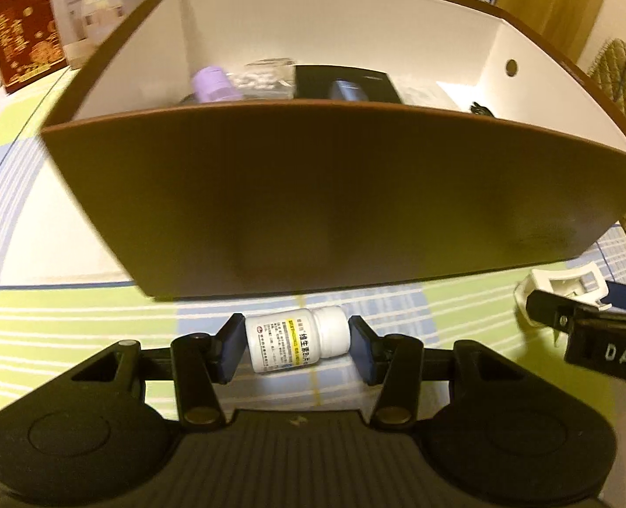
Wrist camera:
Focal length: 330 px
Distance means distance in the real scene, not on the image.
The spot at (132,8) to the spot at (538,279), how far? No need to be exact.

Looks like 47 centimeters.

which one is more distant the spot at (132,8) or the spot at (444,332)

I think the spot at (132,8).

How far is the spot at (257,36) from me, looking through this camera? No need to be exact.

Maybe 26 centimeters.

